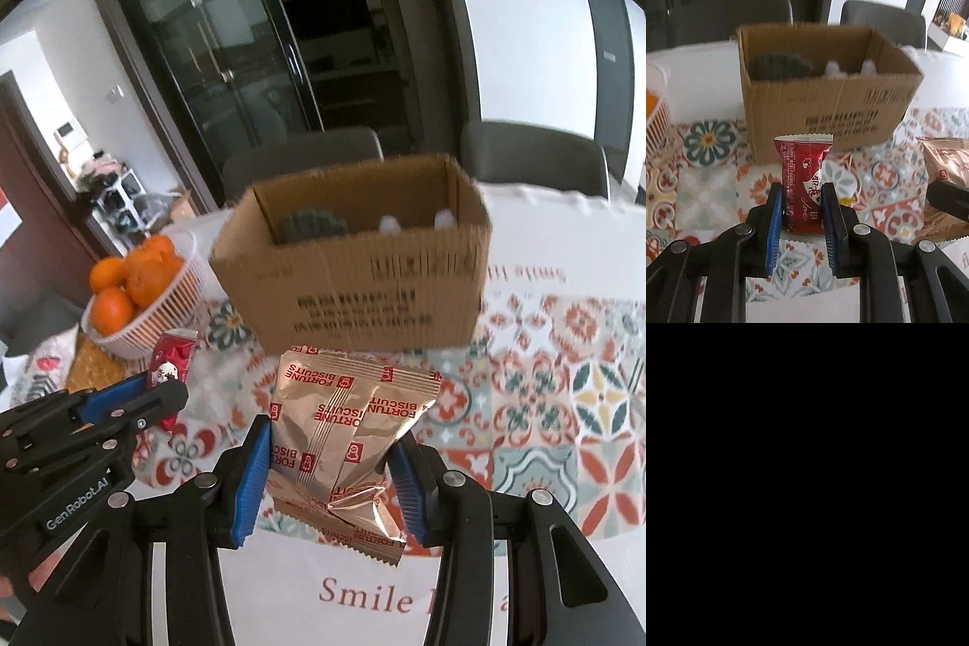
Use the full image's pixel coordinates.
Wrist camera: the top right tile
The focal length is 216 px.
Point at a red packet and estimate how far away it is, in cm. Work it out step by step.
Location: (804, 177)
Edge pixels: (801, 233), (803, 136)
Span in the image = sqrt((803 - 801)^2 + (233 - 136)^2) = 97 px
Real span: about 5.5 cm
Depth = focal length * real span / span in the image = 216 * 5.5 / 97 = 12.2 cm
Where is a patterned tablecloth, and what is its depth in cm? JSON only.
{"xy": [706, 198], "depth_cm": 27.5}
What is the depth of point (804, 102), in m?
0.23
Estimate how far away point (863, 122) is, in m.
0.29
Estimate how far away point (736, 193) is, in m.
0.29
